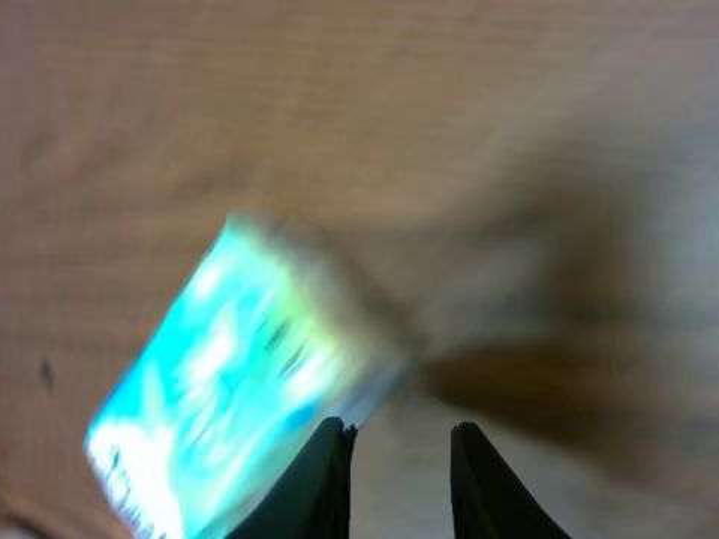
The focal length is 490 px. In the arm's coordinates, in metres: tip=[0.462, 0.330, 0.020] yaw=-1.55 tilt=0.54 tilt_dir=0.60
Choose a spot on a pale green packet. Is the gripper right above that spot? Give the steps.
Pale green packet: at (273, 357)
Where the gripper would land: (442, 413)
Error right in the image: about -0.044 m
Error up in the image: about 0.012 m
Image right, in the arm's axes = (cos(yaw), sin(yaw)) = (cos(-1.55), sin(-1.55)) = (0.021, -1.000)
Image up, in the arm's axes = (-sin(yaw), cos(yaw)) = (1.000, 0.021)
Move = error right * image right + error up * image up = -0.044 * (0.021, -1.000) + 0.012 * (1.000, 0.021) = (0.011, 0.044) m
Goal = tip + move = (0.462, 0.330) + (0.011, 0.044) = (0.473, 0.374) m
Distance to move = sqrt(0.011^2 + 0.044^2) = 0.045 m
Lined up (within 0.02 m)? 0.045 >= 0.02, so no
